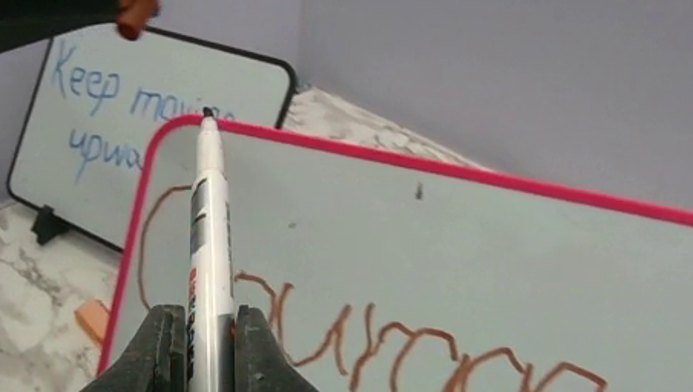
**Find the depth of the point at x=460, y=227. Report lengths in centimeters. Format: JSON**
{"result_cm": 30.7}

**Estimate the camera's range to the point at x=650, y=20. Report lengths in centimeters. Format: JSON**
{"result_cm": 63.4}

**Estimate the camera's range to the point at x=384, y=325. Report lengths in centimeters. Format: JSON**
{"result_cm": 30.9}

**distance from the point at x=384, y=325 to the point at x=169, y=383 in centimeters? Format: JSON**
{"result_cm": 22.4}

**Camera distance of the point at x=430, y=16 in centimeters? Format: JSON**
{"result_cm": 80.0}

**How far is the point at x=108, y=111 from where the picture was taken in centimeters? Format: JSON**
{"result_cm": 62.8}

**Please determine how far apart the point at x=460, y=227 and the point at x=108, y=111 are. Report lengths in centimeters. Format: JSON**
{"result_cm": 43.9}

**Based on this photo, what's the distance between the point at x=430, y=16 and the point at x=650, y=20 in centimeters? Format: JSON**
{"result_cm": 24.2}

